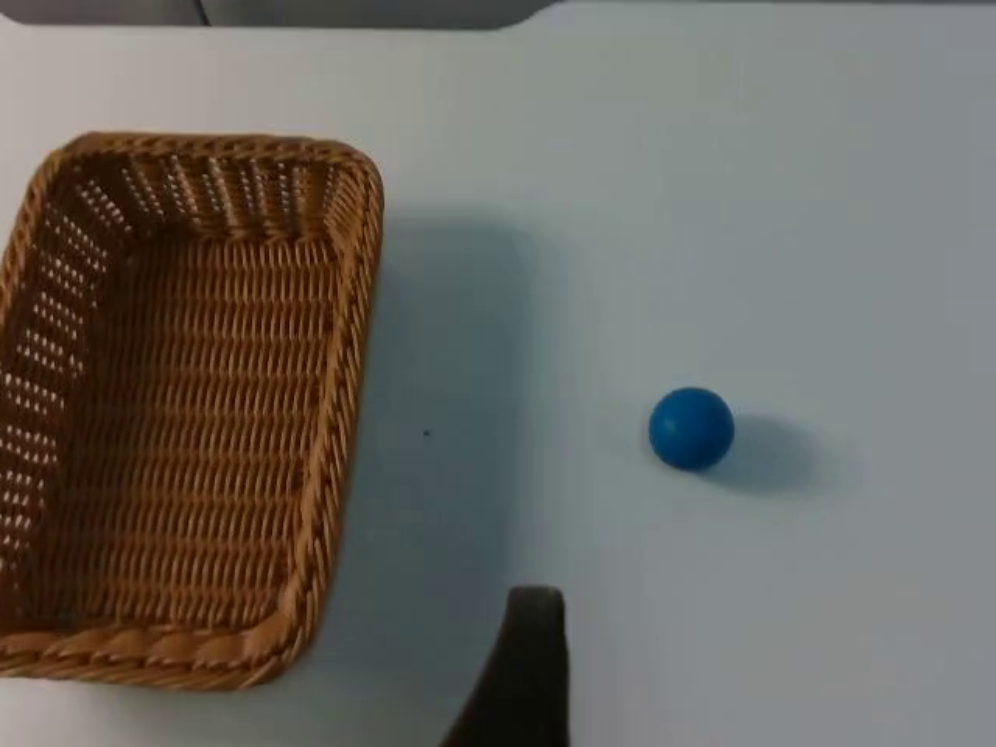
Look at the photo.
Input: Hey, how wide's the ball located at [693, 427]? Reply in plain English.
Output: The ball located at [693, 427] is approximately 4.4 centimeters in width.
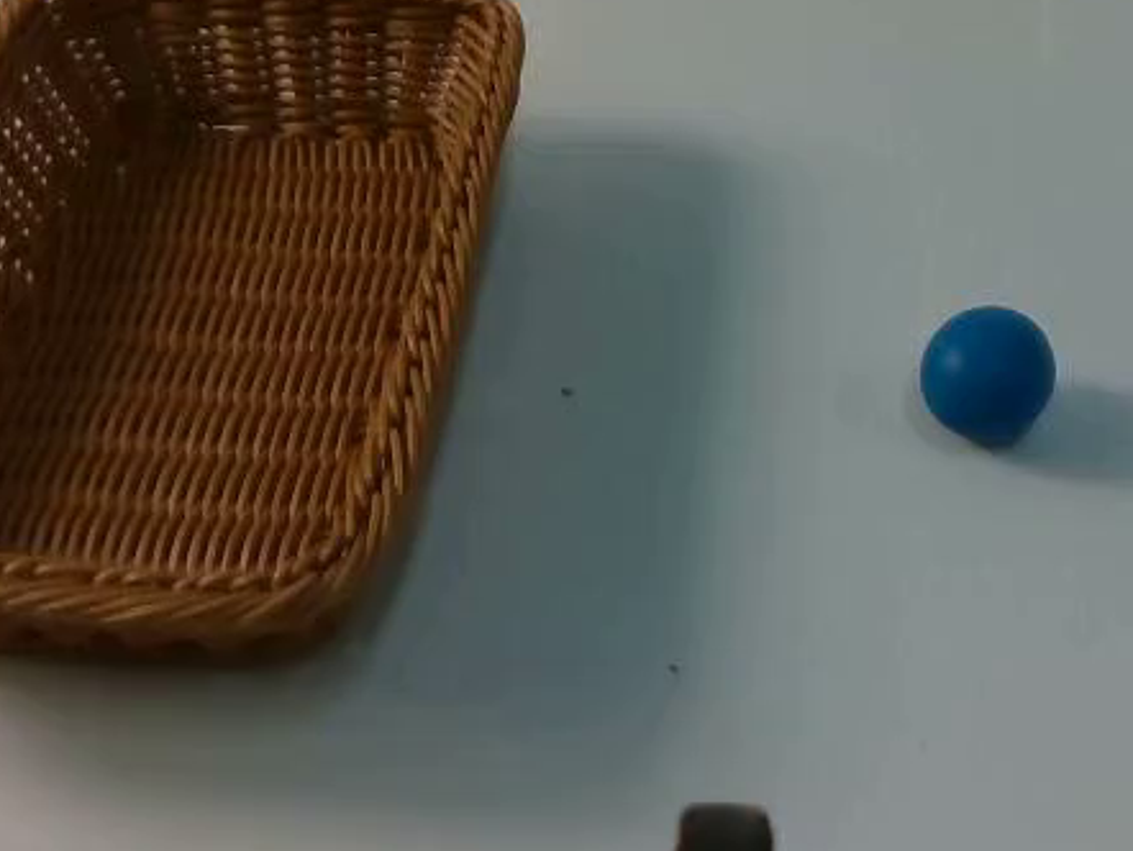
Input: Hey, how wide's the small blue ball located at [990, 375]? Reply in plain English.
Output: The small blue ball located at [990, 375] is approximately 4.3 centimeters in width.
